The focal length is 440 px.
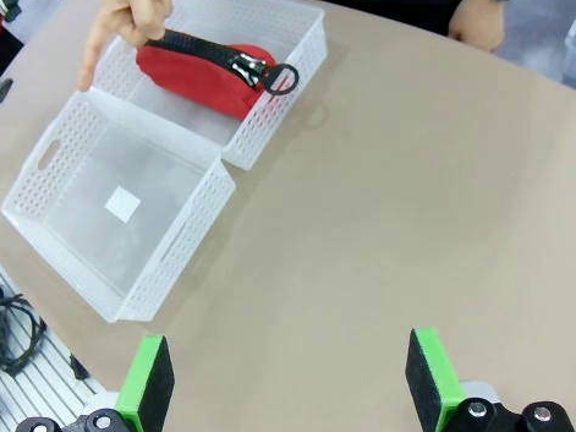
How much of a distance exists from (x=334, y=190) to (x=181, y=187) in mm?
195

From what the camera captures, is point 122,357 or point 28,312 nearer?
point 122,357

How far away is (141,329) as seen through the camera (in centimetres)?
49.7

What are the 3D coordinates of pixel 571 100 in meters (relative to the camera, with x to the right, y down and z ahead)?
(0.335, -0.135, 0.439)

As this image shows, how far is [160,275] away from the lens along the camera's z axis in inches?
18.33

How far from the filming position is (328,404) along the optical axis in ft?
1.340

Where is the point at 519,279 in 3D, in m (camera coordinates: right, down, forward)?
(0.228, 0.063, 0.396)

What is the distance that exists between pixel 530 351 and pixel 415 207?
0.624 ft

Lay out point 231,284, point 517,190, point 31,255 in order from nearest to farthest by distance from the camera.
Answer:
point 517,190 < point 231,284 < point 31,255

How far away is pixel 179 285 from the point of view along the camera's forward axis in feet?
1.649

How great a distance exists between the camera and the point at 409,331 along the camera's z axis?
1.354 ft

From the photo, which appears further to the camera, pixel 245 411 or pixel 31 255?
pixel 31 255

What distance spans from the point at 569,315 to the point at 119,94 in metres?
0.658

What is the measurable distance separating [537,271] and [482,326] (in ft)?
0.260

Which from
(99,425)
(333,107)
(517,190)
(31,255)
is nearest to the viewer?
(99,425)

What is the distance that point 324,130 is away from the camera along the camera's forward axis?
519 mm

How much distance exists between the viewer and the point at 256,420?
42.2 cm

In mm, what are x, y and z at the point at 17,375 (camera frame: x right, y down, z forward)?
(-509, 300, 694)

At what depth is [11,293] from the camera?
2.487ft

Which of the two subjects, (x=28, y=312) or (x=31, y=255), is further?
(x=28, y=312)

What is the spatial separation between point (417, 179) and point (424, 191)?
0.016m

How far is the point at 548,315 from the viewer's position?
0.375 metres

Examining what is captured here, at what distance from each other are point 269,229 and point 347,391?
0.194m
